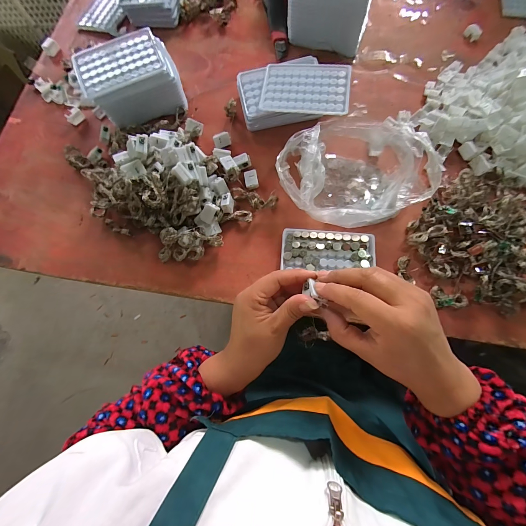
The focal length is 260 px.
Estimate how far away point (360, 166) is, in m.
0.359
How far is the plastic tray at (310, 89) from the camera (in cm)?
39.9
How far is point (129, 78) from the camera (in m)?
0.402
